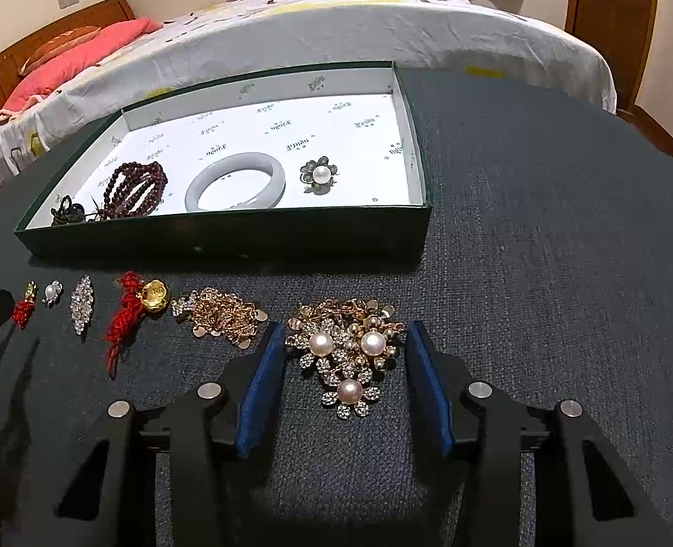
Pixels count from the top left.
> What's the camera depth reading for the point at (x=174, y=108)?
11.4 in.
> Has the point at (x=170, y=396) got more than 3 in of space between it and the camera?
Yes.
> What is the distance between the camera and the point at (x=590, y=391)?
4.0 in.
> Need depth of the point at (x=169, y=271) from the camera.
6.5 in.
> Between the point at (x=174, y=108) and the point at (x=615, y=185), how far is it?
17.7 in.
